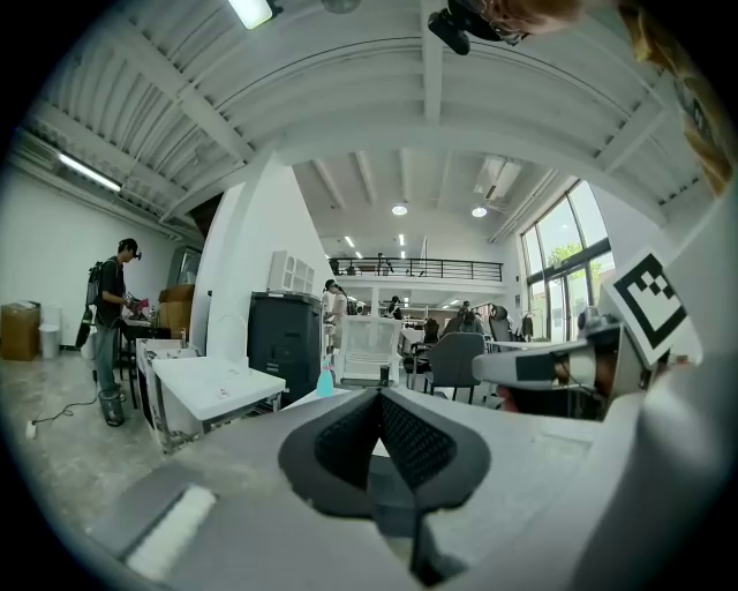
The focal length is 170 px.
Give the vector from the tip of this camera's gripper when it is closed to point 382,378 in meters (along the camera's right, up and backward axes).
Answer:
(0.032, -0.300, -0.633)

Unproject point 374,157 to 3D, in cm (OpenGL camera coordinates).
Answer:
(2.8, 429.3, -441.6)

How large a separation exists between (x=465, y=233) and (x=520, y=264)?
86.20 inches

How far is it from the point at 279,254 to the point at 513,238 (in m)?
6.626

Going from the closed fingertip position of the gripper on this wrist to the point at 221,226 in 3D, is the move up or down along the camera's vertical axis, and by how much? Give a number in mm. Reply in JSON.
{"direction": "up", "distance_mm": 992}

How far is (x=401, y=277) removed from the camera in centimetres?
586.8

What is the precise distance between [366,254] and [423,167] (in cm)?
394.7

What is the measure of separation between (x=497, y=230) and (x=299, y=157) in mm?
6740

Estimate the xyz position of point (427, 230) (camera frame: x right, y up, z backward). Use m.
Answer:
(1.959, 2.514, -5.936)

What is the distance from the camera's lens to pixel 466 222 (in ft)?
18.590

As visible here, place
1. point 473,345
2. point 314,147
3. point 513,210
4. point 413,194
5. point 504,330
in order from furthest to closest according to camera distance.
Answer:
point 413,194 → point 513,210 → point 504,330 → point 314,147 → point 473,345

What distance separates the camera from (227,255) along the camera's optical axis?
1.063 meters

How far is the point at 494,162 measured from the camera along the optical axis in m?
3.094

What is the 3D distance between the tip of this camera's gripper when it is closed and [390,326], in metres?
1.157

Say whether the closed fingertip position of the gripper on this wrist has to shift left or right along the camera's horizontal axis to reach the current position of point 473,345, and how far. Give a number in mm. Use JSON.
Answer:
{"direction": "right", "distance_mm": 677}

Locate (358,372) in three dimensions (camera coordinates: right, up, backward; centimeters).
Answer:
(-11.2, -54.0, -123.2)

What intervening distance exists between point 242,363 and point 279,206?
8.717ft

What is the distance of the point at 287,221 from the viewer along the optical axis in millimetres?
2733

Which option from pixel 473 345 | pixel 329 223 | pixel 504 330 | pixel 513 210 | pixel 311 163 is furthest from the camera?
pixel 329 223

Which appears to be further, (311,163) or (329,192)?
(329,192)

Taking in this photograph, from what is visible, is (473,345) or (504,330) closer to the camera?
(473,345)

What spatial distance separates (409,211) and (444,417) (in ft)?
22.762

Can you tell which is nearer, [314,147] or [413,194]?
[314,147]

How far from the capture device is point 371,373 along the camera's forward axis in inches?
48.77

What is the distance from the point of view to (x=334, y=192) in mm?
5704

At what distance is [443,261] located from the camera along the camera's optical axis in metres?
5.724

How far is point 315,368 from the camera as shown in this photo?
1405mm
